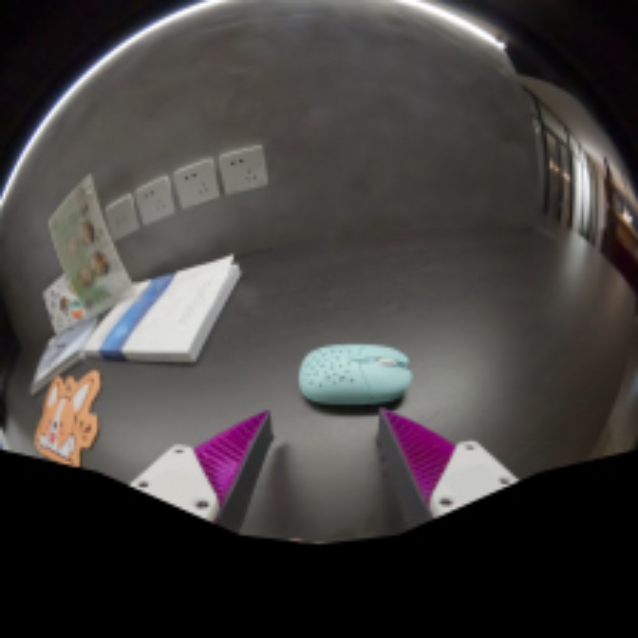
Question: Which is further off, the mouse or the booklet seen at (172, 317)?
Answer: The booklet.

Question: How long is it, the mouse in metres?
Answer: 0.100 meters.

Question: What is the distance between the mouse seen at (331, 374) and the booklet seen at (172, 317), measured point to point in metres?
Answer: 0.263 meters.

